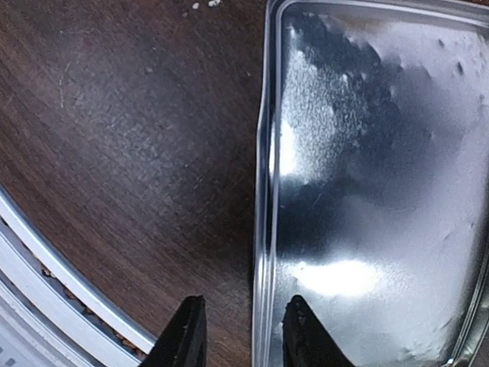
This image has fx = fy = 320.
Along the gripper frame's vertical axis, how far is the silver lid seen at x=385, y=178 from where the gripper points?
Up: 0.026 metres.

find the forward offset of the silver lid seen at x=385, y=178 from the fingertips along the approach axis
0.038 metres.

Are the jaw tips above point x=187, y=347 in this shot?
Yes.

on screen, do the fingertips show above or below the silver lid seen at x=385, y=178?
Below.

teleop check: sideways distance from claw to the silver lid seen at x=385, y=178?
Right: 0.056 metres.

